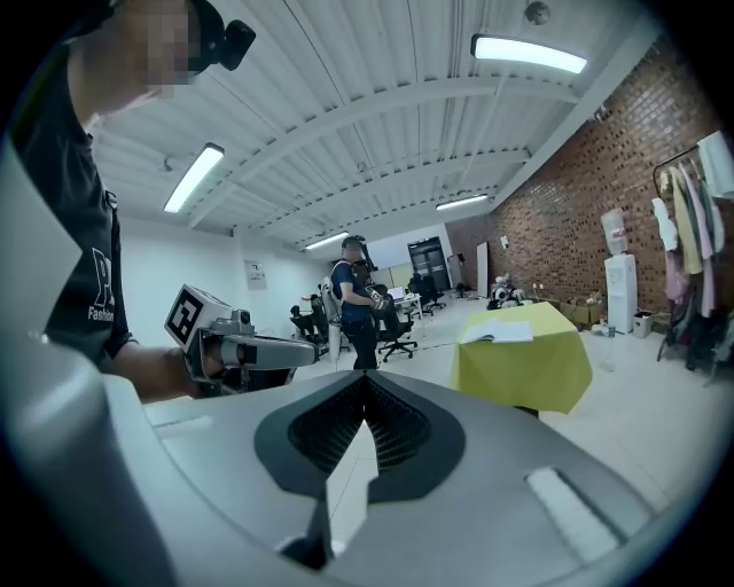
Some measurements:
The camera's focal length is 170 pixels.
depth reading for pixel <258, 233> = 3.4 meters.
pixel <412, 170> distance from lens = 2.5 meters.
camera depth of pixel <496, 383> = 0.7 meters.
